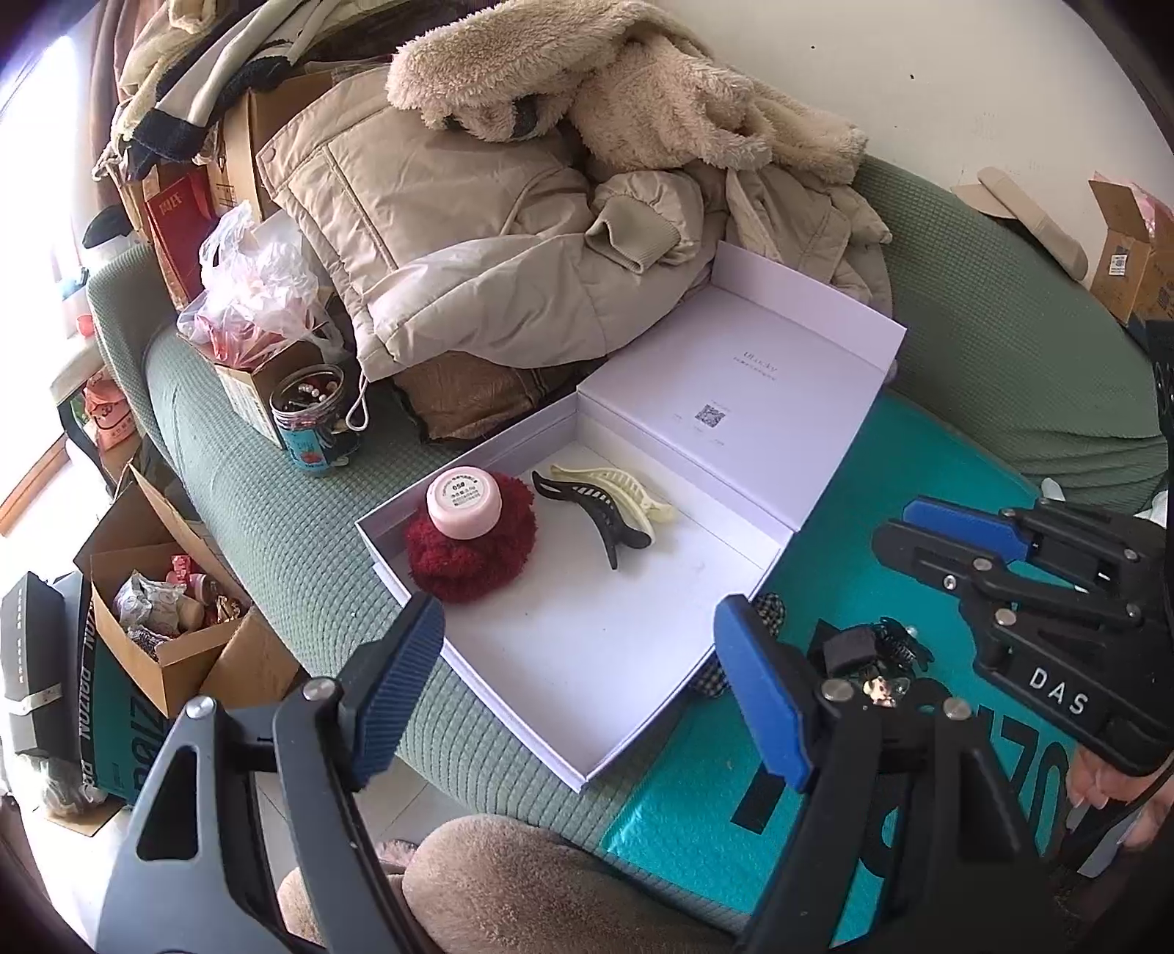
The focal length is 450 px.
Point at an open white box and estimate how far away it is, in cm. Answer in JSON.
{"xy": [587, 662], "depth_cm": 28.5}
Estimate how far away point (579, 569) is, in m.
0.337
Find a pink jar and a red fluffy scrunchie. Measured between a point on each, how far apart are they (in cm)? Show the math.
Pink jar: at (464, 502), depth ≈ 29.0 cm
Red fluffy scrunchie: at (469, 551), depth ≈ 29.4 cm
Offset in the image plane ≈ 3.3 cm
Depth offset = 29.4 - 29.0 = 0.4 cm
Straight-line distance = √(offset in the image plane² + depth offset²) = √(3.3² + 0.4²) = 3.3 cm
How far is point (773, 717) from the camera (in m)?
0.073
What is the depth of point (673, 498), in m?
0.379
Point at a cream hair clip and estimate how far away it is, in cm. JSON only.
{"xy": [624, 490], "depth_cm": 37.0}
